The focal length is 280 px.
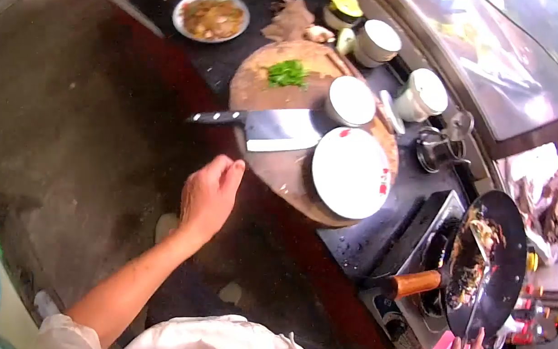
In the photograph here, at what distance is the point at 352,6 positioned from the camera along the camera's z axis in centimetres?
65.9

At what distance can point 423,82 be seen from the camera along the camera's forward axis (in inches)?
24.11

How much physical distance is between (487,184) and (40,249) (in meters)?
1.701

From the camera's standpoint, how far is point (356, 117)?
53.5 cm

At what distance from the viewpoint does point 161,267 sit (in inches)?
12.21

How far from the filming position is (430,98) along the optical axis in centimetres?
61.4

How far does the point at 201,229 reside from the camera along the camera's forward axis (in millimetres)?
338

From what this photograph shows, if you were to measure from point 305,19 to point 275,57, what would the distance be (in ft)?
0.688

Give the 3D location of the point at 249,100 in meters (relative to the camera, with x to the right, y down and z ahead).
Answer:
(-0.057, -0.147, 0.539)

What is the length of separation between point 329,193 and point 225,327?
0.981 feet

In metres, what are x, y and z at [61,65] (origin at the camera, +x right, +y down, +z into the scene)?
(-1.121, -0.600, 1.063)

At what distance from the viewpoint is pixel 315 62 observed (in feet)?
1.940

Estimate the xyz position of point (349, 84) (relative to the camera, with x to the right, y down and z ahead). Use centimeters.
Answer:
(14.8, -18.0, 53.7)

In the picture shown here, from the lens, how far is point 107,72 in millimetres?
1096

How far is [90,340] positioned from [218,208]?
0.748ft

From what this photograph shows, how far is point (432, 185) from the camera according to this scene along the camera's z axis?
2.343 ft
